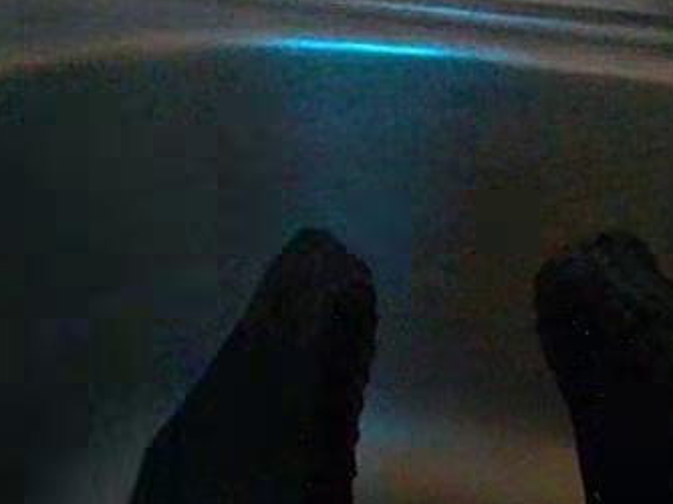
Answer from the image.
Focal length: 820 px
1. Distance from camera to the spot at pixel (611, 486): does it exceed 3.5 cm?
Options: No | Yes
Yes
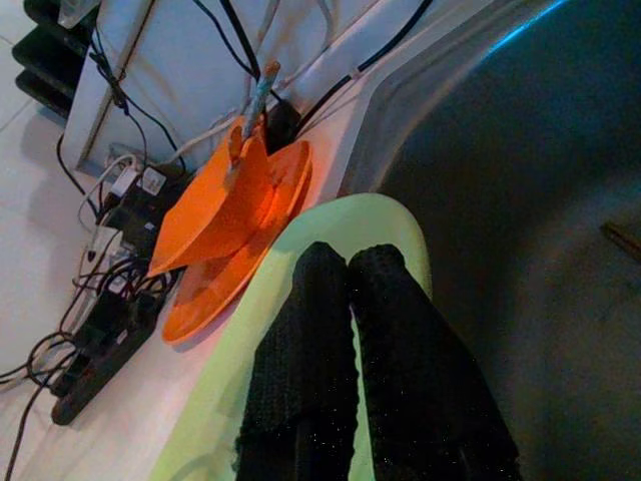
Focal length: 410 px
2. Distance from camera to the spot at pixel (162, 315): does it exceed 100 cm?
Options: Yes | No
No
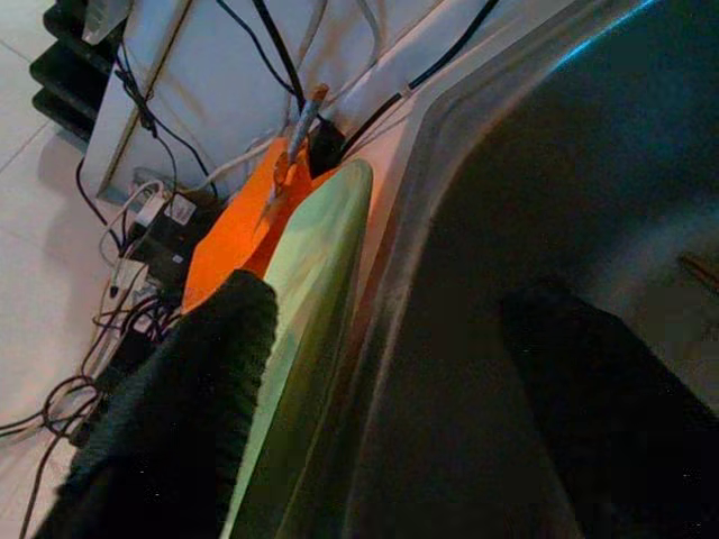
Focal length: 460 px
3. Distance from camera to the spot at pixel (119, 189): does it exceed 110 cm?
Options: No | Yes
No
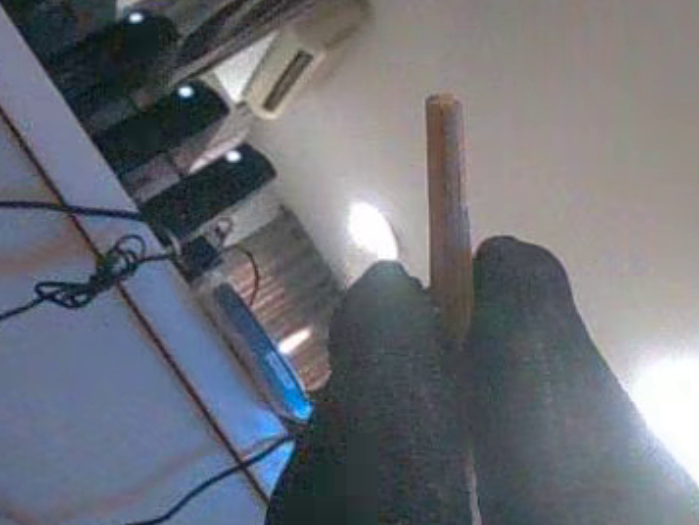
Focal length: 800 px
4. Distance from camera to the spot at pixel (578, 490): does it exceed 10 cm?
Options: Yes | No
No
